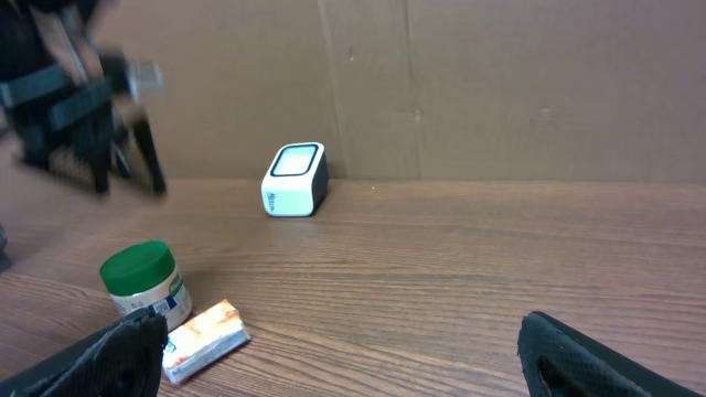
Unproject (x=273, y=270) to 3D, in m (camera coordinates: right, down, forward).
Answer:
(-0.099, 0.095, 0.460)

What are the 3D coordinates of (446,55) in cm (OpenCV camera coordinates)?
(14.7, -21.6, 54.4)

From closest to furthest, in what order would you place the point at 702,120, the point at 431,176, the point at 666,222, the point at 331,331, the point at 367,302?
the point at 331,331 < the point at 367,302 < the point at 666,222 < the point at 702,120 < the point at 431,176

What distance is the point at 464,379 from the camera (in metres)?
0.282

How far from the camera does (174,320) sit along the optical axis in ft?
1.216

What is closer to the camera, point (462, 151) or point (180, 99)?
point (462, 151)

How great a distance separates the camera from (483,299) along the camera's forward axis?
357 millimetres

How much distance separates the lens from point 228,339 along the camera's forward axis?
334 millimetres

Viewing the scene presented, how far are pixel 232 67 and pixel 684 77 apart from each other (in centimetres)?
71.8

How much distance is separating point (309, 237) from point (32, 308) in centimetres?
37.4

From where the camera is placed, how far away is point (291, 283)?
0.430m

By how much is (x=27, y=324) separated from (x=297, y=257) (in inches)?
13.30

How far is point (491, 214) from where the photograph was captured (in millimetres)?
504

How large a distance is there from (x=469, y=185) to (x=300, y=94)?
0.350 m

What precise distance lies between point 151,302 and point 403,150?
17.86 inches

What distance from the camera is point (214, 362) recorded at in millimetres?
336

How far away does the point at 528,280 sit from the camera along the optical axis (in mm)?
372

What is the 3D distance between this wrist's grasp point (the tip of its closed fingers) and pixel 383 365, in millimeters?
238

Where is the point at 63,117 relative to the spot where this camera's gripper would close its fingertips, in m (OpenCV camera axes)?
(-0.225, -0.097, 0.184)

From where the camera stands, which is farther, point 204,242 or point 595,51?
point 204,242

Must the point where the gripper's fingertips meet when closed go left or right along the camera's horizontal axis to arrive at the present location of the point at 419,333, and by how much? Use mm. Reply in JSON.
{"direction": "right", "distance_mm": 65}

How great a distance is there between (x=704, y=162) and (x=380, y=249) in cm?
45.7

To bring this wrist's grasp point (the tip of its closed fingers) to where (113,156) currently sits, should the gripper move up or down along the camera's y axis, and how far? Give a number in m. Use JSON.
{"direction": "up", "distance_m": 0.071}

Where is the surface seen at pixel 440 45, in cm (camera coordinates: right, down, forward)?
(13.8, -22.9, 54.0)

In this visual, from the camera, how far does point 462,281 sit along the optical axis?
38.6cm

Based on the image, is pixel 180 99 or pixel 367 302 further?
pixel 180 99

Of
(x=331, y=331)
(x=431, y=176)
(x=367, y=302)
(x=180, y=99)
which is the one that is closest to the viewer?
(x=331, y=331)
